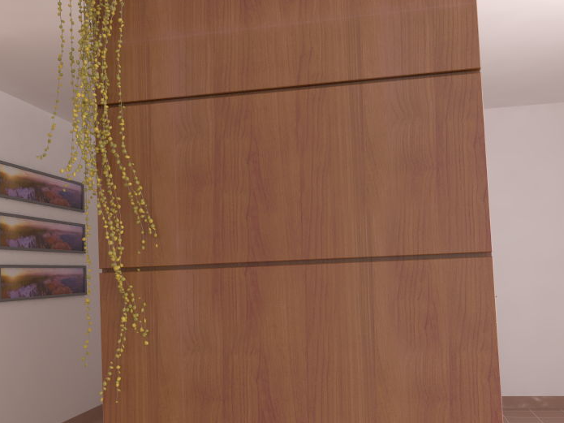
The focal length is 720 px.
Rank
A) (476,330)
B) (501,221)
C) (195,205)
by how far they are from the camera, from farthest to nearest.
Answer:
1. (501,221)
2. (195,205)
3. (476,330)

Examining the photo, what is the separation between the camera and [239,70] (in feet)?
5.54

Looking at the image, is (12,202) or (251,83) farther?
(12,202)

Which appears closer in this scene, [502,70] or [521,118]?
[502,70]

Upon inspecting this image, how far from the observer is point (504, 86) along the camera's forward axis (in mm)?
5501

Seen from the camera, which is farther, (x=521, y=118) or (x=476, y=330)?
(x=521, y=118)

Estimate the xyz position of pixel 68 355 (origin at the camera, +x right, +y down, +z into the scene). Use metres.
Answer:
(-1.69, 1.14, 5.59)

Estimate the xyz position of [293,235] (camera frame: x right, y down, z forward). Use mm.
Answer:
(25, 54, 1639)

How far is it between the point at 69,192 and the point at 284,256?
449 cm

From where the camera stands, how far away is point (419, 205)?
5.26 ft

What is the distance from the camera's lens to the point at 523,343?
605 centimetres

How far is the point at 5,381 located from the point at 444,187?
392 cm

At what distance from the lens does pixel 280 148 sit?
166 cm

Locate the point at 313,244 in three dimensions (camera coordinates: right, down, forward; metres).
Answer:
(0.07, 0.08, 1.63)

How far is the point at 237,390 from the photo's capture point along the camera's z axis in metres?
1.63

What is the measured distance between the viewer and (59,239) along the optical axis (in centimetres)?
554

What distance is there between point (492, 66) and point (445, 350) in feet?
12.3

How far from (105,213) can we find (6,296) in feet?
11.0

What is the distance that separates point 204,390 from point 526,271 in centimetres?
496

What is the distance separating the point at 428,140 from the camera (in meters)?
1.61

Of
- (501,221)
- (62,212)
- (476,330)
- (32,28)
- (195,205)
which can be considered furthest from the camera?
(501,221)

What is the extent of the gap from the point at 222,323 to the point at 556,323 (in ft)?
16.5

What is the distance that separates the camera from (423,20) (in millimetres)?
1634
